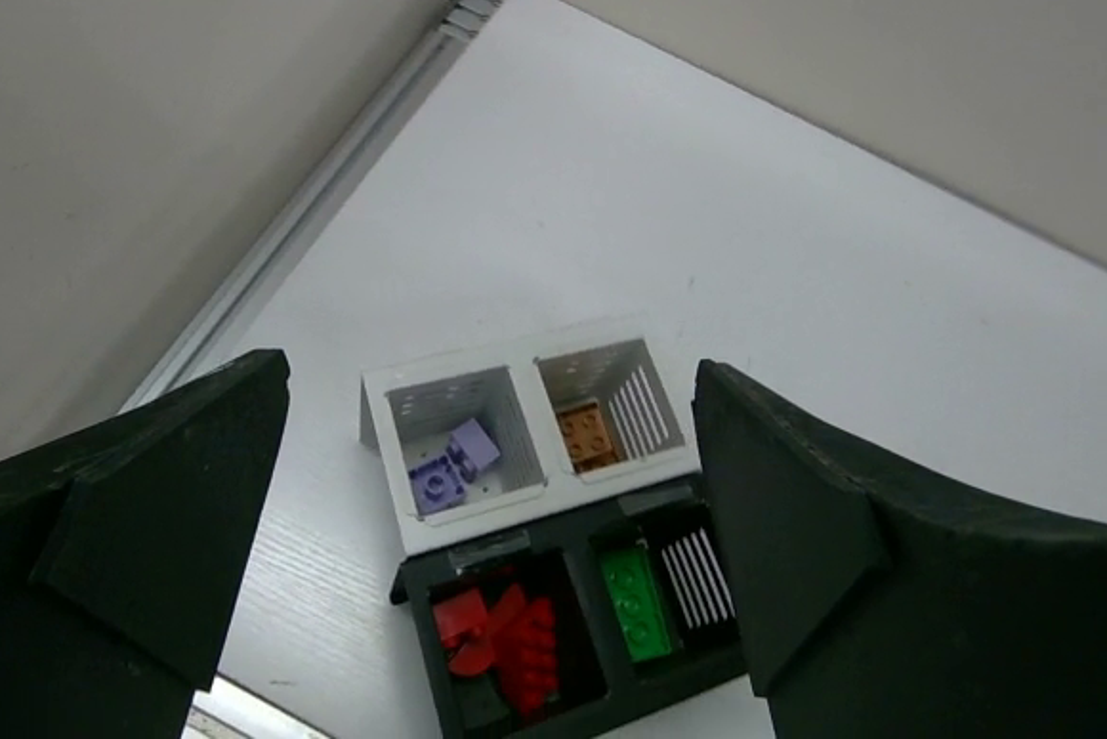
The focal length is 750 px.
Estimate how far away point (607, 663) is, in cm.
38.1
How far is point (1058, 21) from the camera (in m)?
0.62
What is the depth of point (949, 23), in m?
0.66
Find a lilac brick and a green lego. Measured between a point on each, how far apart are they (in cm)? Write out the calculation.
Lilac brick: at (472, 451), depth ≈ 49.7 cm
Green lego: at (625, 566), depth ≈ 47.9 cm
Offset across the image ≈ 12.1 cm
Depth offset = 49.7 − 47.9 = 1.8 cm
Distance = √(offset across the image² + depth offset²) = √(12.1² + 1.8²) = 12.2 cm
